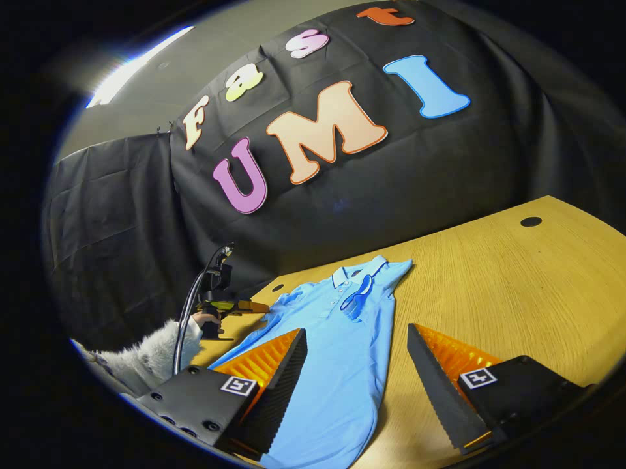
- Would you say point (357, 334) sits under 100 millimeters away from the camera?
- nope
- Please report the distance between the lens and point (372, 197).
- 608 millimeters
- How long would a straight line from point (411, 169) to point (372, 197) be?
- 158 millimeters
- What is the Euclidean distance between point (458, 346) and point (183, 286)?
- 1140 millimeters
